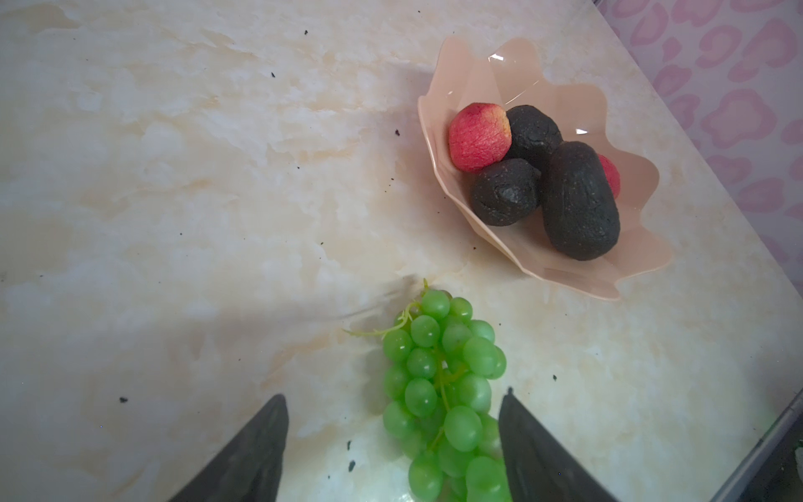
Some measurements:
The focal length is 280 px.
**If the avocado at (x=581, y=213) were nudged away from the picture's centre line, which way would it travel, left or right?
[1] right
[2] left**
1

**A horizontal line sweeps down the photo from the top edge. Which of the avocado or the red fruit at (x=481, y=126) does it touch first?
[1] the avocado
[2] the red fruit**
2

**When adding a border on one side to centre the avocado, which side is left without a border, left or right?
[1] left
[2] right**
1

